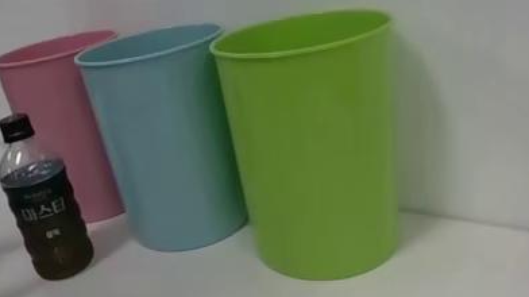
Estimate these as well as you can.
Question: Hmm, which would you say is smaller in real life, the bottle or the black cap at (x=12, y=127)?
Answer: The black cap.

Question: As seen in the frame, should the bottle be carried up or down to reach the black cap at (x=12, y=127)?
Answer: Up.

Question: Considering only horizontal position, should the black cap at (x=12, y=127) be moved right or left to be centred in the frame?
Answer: Right.

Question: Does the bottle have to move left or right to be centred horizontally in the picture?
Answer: Right.

